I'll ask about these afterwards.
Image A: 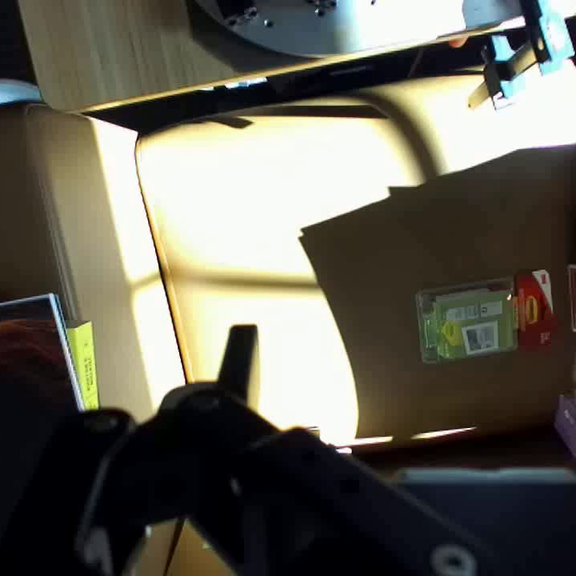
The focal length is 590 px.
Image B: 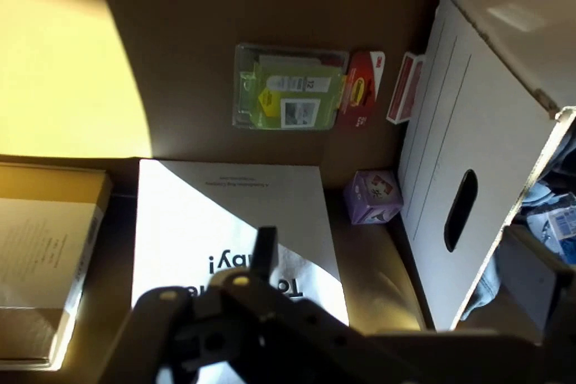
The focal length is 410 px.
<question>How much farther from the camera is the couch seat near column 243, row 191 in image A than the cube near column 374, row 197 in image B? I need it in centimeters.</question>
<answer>18.7cm</answer>
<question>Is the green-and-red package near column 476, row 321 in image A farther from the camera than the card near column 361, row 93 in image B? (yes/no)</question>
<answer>yes</answer>
